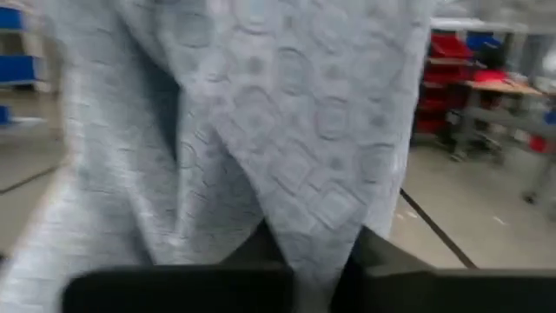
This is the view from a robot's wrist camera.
nearest pick (pixel (6,171), pixel (396,229)) = pixel (396,229)
nearest pick (pixel (517,180), pixel (464,21)) = pixel (517,180)
nearest pick (pixel (541,213), pixel (513,79)) = pixel (541,213)
sensor-to-pixel (28,197) distance (m) = 2.31
